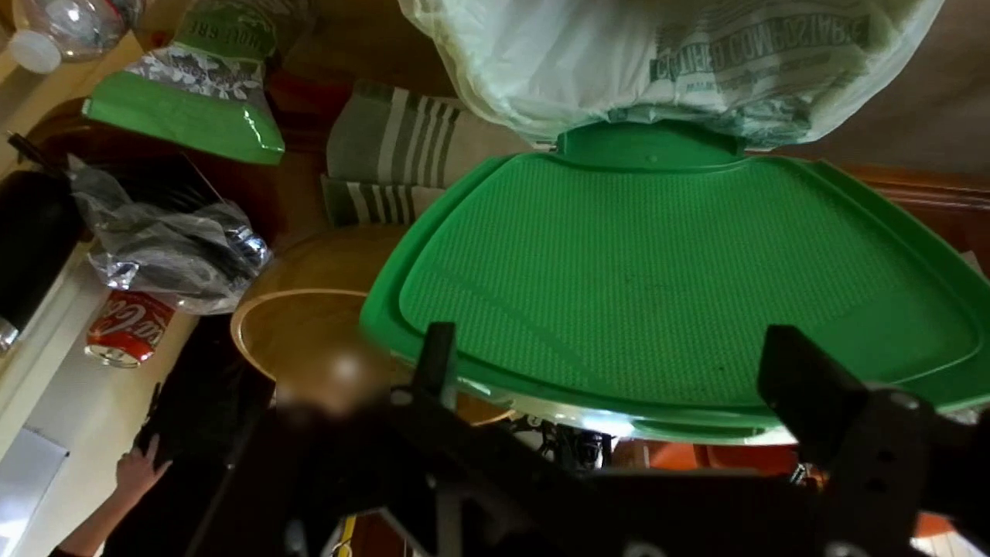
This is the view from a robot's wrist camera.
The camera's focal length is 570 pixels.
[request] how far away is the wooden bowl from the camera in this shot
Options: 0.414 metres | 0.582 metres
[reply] 0.582 metres
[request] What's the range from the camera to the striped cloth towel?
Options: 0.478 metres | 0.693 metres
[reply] 0.478 metres
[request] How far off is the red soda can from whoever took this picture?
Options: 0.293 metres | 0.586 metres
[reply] 0.586 metres
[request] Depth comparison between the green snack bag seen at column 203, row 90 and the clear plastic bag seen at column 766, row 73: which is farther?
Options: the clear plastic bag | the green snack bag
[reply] the green snack bag
